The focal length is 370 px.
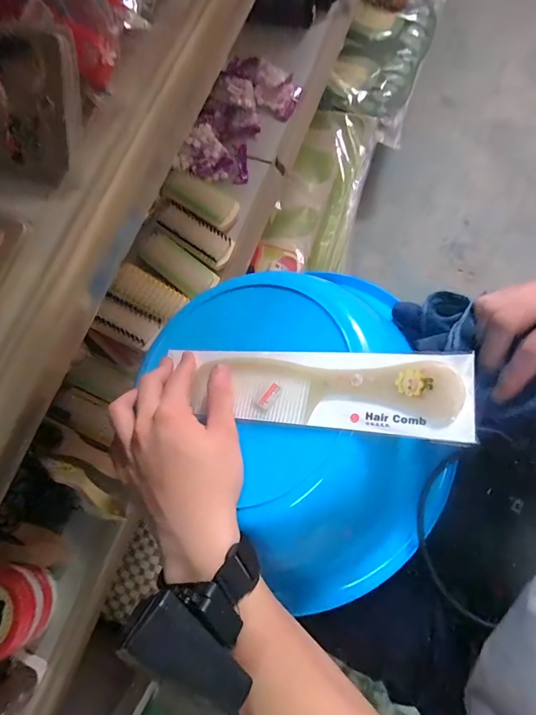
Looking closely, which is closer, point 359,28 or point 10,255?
point 10,255

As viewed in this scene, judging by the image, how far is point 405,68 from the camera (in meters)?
1.088

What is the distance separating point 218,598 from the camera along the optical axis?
21.6 cm

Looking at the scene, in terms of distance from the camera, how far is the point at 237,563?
23.5 centimetres

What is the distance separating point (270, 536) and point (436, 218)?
1.167 meters

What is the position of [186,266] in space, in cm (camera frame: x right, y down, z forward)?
(-12.1, -13.6, 55.6)

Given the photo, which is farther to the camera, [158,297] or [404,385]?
[158,297]

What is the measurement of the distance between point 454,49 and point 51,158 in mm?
1750

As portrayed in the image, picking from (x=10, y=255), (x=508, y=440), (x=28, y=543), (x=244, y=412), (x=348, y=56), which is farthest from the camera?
(x=348, y=56)

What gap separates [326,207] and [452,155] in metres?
0.535

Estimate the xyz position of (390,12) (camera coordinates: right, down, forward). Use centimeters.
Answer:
(38.1, -107.0, 115.5)

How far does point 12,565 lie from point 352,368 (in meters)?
0.460

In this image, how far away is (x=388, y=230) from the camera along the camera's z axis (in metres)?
1.146

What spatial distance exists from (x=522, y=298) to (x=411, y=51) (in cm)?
123.6

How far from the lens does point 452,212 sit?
1.155m

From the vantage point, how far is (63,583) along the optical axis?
0.471 m

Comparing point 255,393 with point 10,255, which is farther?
point 255,393

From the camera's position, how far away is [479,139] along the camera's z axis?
47.31 inches

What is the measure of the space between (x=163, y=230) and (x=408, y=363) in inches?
17.46

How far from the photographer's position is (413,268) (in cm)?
113.9

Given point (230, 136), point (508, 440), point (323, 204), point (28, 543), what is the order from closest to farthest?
1. point (508, 440)
2. point (28, 543)
3. point (230, 136)
4. point (323, 204)

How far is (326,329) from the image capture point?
30.6 centimetres

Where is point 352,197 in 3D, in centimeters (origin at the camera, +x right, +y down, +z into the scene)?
(21.9, -41.3, 96.2)
